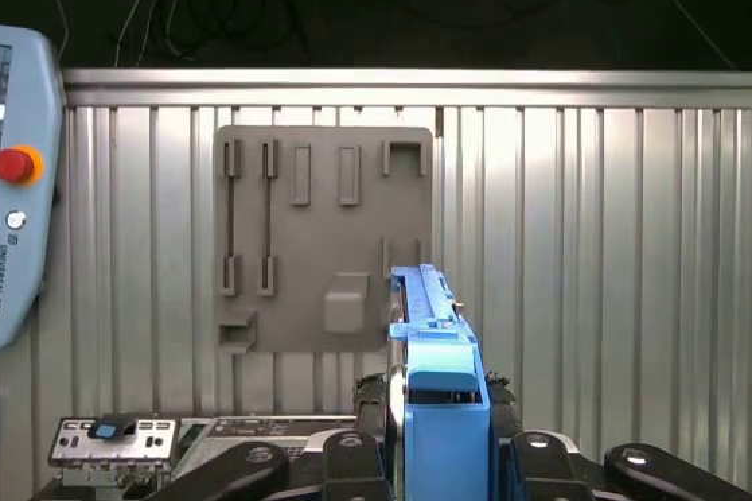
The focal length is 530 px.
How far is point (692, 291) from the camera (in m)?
0.530
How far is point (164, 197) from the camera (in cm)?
51.7
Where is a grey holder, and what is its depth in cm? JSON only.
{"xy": [323, 206], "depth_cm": 51.0}
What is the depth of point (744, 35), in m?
1.349
